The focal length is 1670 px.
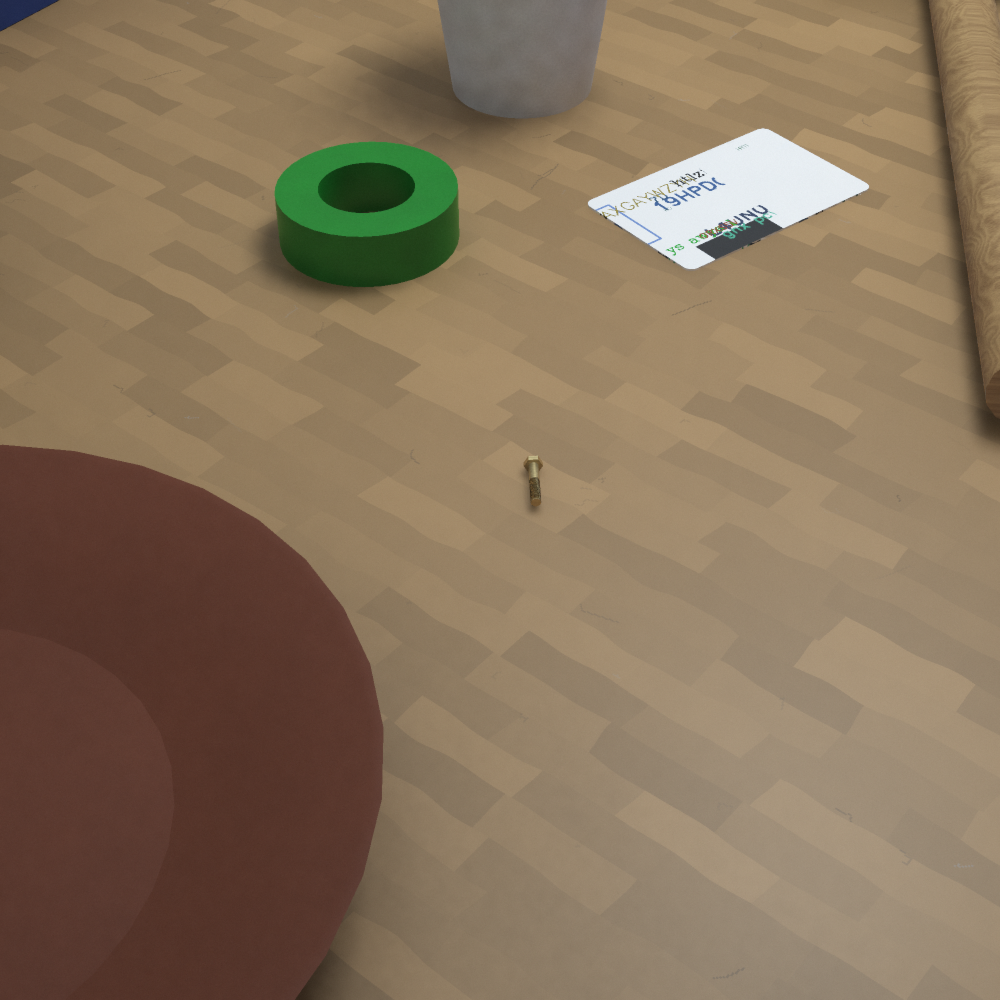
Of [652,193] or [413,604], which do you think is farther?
[652,193]

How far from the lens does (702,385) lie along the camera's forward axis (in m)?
0.498

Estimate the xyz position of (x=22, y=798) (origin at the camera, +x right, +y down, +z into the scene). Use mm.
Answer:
(-108, 68, 377)

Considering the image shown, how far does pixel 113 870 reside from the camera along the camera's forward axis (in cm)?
36.2

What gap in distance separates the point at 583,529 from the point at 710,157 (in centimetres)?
20.4

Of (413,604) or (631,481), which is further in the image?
(631,481)

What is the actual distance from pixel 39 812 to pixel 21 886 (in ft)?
0.065

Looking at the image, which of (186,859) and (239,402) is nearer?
(186,859)

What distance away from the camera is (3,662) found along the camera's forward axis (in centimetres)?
40.9

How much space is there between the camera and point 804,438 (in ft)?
1.570

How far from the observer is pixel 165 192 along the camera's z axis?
583mm

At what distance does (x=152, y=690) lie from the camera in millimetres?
400

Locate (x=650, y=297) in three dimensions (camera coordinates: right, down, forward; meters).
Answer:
(0.048, -0.065, 0.532)

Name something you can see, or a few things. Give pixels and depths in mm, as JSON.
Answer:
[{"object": "card", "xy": [727, 198], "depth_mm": 576}]

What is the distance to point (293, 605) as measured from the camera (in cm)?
40.0

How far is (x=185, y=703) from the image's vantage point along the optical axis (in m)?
0.394

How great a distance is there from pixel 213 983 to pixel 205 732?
2.88 inches
